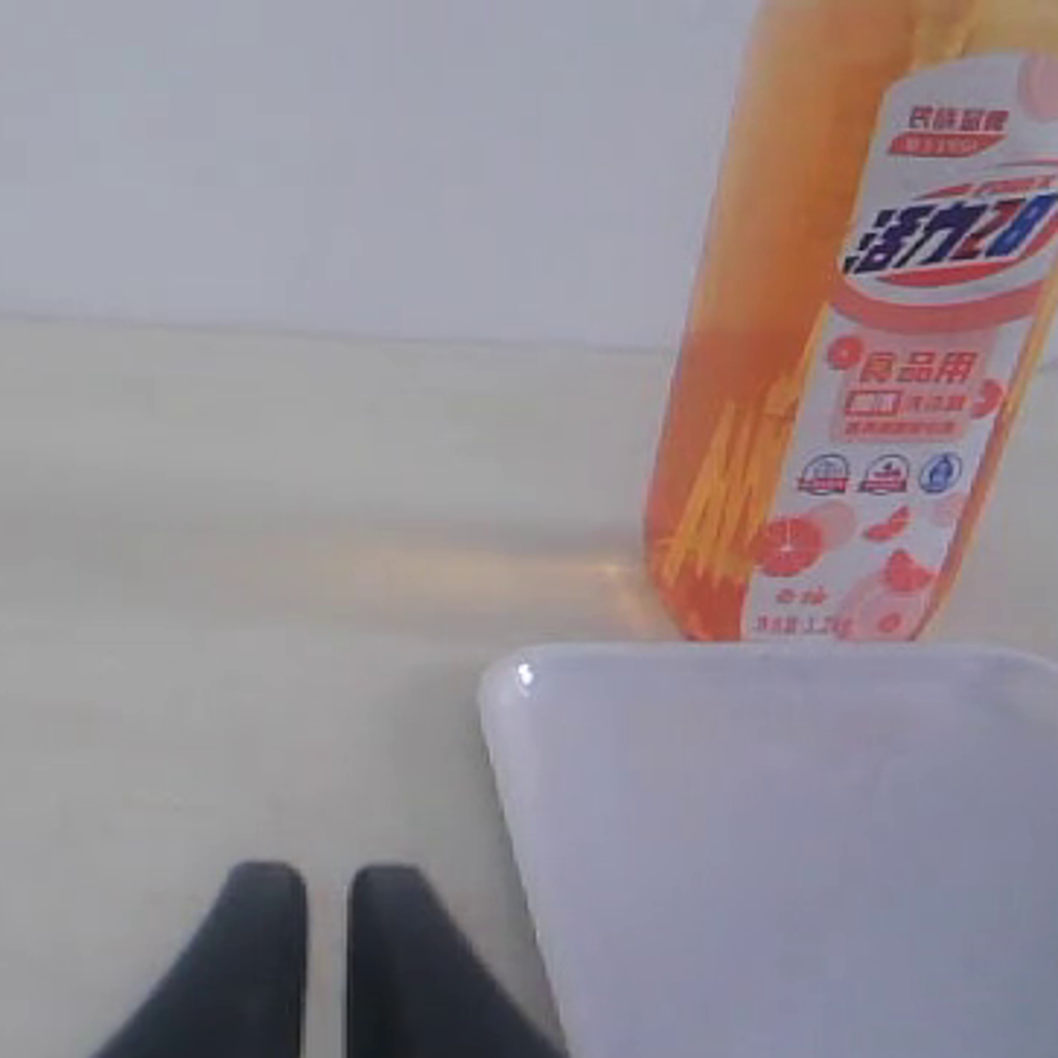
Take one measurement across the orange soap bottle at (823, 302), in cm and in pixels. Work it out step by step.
Real size: about 10.0 cm
Edges: (698, 274), (1039, 352)
Apparent size = sqrt((1039 - 698)^2 + (352 - 274)^2) = 350 px
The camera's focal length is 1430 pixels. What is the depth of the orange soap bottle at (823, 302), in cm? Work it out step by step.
Depth = focal length * real size / apparent size = 1430 * 10.0 / 350 = 40.9 cm
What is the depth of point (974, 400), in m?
0.42
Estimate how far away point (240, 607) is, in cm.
48.1
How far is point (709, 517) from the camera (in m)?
0.46
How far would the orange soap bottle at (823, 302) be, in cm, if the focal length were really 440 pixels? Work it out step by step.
Depth = focal length * real size / apparent size = 440 * 10.0 / 350 = 12.6 cm
